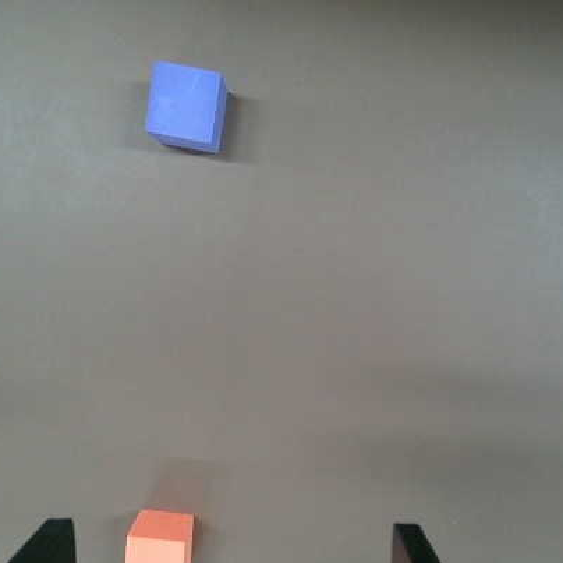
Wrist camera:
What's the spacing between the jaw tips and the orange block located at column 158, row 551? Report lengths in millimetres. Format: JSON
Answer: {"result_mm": 433}
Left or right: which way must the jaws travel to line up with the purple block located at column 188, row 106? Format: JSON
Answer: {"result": "left"}
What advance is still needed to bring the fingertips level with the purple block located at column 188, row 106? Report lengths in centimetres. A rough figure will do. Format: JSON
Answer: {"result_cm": 34}
